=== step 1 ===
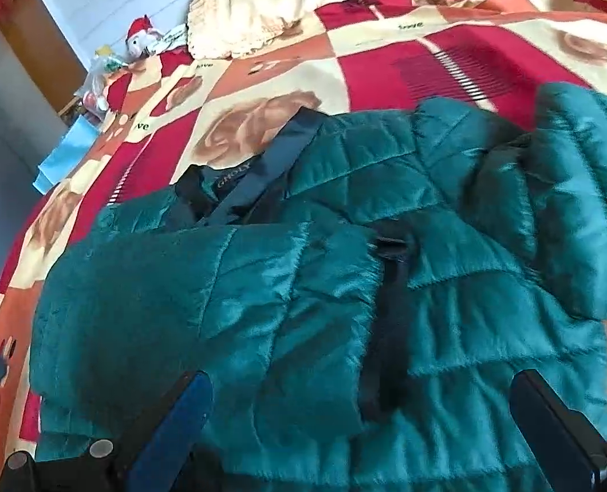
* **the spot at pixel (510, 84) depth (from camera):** 12 inches
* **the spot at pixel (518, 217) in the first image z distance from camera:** 6 inches
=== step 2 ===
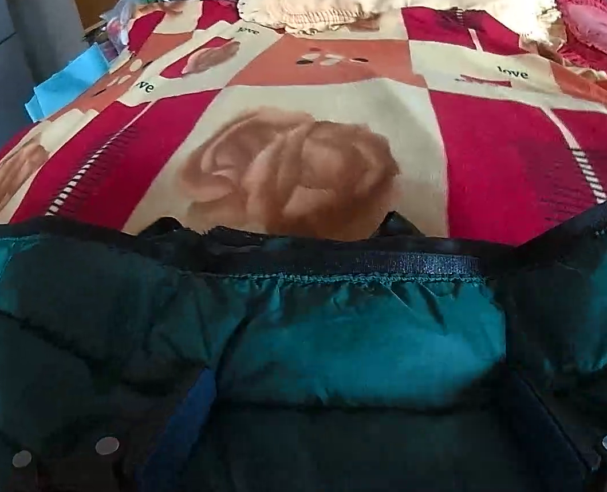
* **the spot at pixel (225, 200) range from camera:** 11 inches
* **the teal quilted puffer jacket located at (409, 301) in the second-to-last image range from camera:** 7 inches
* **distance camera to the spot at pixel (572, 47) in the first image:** 12 inches
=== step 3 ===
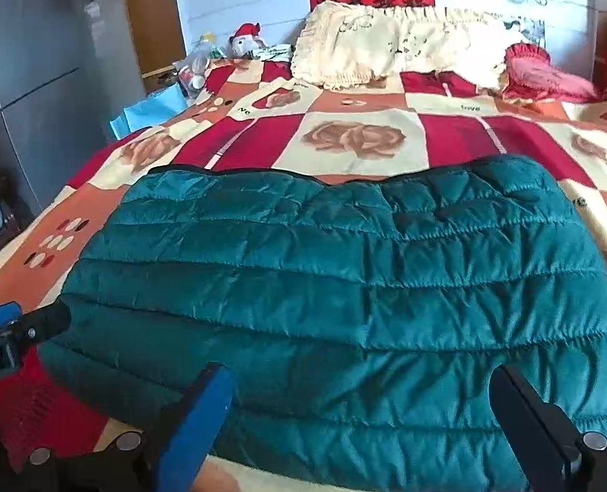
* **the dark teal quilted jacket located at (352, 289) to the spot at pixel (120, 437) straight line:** 6 inches
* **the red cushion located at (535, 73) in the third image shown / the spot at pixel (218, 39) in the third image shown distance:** 52 inches
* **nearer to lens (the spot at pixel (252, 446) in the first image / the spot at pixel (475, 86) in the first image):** The spot at pixel (252, 446) in the first image
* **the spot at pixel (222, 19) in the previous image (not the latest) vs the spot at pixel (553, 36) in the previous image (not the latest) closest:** The spot at pixel (553, 36) in the previous image (not the latest)
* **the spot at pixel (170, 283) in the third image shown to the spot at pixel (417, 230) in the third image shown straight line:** 7 inches
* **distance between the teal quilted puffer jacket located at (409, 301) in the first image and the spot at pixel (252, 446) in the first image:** 4 inches
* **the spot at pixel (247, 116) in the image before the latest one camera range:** 14 inches
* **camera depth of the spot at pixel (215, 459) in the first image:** 6 inches
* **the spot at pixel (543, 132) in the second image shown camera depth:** 11 inches
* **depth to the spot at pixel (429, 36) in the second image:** 23 inches
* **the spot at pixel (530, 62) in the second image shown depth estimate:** 19 inches
